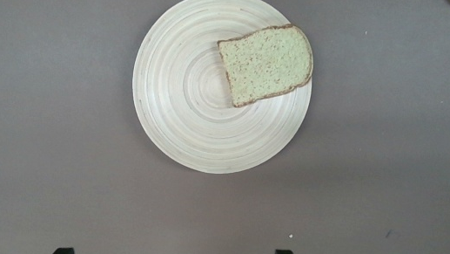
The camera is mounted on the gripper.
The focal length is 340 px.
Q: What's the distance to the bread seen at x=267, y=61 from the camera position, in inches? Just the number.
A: 21.9
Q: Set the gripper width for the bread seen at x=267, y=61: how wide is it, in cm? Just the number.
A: 14.1
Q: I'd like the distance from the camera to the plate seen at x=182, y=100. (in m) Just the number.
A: 0.603
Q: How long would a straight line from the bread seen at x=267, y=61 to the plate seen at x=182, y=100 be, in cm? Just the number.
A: 16.1
